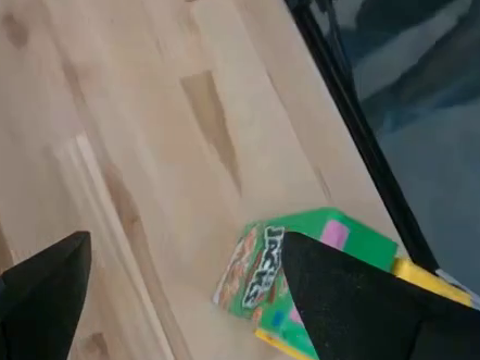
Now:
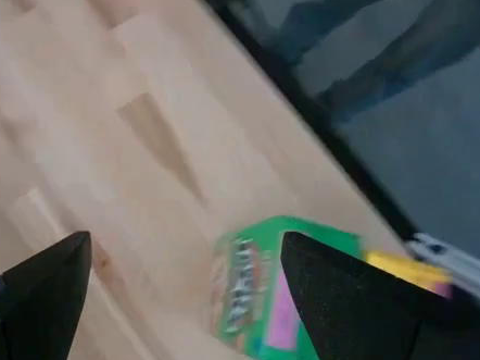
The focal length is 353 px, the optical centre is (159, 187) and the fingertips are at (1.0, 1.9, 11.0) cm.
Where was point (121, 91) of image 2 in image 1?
[187, 63]
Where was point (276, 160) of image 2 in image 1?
[316, 162]
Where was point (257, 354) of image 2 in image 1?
[277, 324]
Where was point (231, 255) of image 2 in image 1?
[258, 239]
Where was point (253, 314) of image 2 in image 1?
[276, 291]
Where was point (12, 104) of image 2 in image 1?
[81, 49]
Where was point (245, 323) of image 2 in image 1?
[266, 299]
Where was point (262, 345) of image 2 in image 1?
[283, 317]
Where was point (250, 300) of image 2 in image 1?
[273, 279]
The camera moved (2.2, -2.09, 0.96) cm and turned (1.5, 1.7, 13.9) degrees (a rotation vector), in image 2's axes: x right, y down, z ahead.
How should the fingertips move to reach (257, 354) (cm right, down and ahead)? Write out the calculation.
In image 1: (277, 324)
Lens distortion: small
With the camera's turn undone = (277, 324) rotated by (-1.5, -1.7, -13.9) degrees = (297, 302)
Parallax in y = 302 - 354 = -52 px
Pixels from centre = 302 - 187 = 115 px
Depth = (focal length × move down - pixels from centre × move ahead) / parallax = (353 × (-2.09) - 115 × 0.96) / (-52) = (-737.77 - 110.4) / (-52) = -848.17 / (-52) = 16.3 cm
Right of the camera = (x - centre x) × depth / focal length = (257 - 159) × 16.3 / 353 = 4.5 cm
Down from the camera = (y - centre y) × depth / focal length = (354 - 187) × 16.3 / 353 = 7.7 cm
From the fingertips = (right, down, depth) - fingertips = (4.5, 7.7, 16.3) - (1.0, 1.9, 11.0) = (3.5, 5.8, 5.3) cm
Between the fingers? no
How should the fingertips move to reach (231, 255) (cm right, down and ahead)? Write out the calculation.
In image 1: (258, 239)
Lens distortion: small
With the camera's turn undone = (258, 239) rotated by (-1.5, -1.7, -13.9) degrees = (258, 224)
Parallax in y = 224 - 255 = -31 px
Pixels from centre = 224 - 187 = 37 px
Depth = (focal length × move down - pixels from centre × move ahead) / parallax = (353 × (-2.09) - 37 × 0.96) / (-31) = (-737.77 - 35.52) / (-31) = -773.29 / (-31) = 24.9 cm
Right of the camera = (x - centre x) × depth / focal length = (231 - 159) × 24.9 / 353 = 5.1 cm
Down from the camera = (y - centre y) × depth / focal length = (255 - 187) × 24.9 / 353 = 4.8 cm
From the fingertips = (right, down, depth) - fingertips = (5.1, 4.8, 24.9) - (1.0, 1.9, 11.0) = (4.1, 2.9, 13.9) cm
Between the fingers? no
